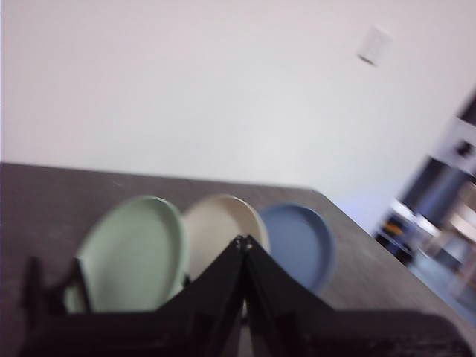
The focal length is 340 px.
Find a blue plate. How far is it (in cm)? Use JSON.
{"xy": [297, 241], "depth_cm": 61.3}
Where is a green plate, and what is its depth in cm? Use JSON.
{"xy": [132, 253], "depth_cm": 46.5}
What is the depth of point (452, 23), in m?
1.054
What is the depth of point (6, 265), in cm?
47.9
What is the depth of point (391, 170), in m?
1.381
